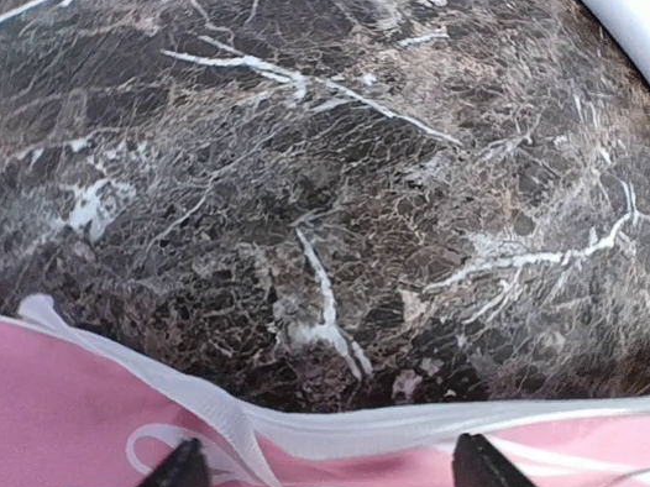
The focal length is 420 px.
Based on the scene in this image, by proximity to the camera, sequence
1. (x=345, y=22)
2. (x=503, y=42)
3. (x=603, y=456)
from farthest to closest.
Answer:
(x=503, y=42) → (x=345, y=22) → (x=603, y=456)

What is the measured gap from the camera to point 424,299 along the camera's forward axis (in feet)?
0.626

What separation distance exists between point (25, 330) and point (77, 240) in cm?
4.6

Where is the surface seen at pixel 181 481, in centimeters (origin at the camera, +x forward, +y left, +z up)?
(7.5, 3.0, -4.9)

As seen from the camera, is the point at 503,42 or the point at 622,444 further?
the point at 503,42

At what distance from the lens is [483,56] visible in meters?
0.254

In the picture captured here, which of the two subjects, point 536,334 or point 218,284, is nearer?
point 218,284

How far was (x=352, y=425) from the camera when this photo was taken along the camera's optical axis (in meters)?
0.147

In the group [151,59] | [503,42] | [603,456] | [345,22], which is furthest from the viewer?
[503,42]

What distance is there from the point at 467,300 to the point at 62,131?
21.5 centimetres

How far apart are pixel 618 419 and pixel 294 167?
7.68 inches

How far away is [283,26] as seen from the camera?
22.3 cm

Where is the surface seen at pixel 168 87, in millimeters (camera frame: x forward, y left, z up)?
(195, 79, 79)

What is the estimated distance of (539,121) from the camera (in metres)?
0.248

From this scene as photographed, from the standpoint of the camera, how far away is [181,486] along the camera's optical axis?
74 mm

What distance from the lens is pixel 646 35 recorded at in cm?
27.4

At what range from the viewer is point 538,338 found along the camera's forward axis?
0.199m

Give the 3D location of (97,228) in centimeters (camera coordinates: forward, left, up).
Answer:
(16.7, 9.9, 0.6)

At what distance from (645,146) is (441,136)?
0.211 m

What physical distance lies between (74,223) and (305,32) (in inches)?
6.38

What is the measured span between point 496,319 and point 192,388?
14.4 cm

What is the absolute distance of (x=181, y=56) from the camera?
0.663 feet

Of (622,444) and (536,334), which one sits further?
(536,334)
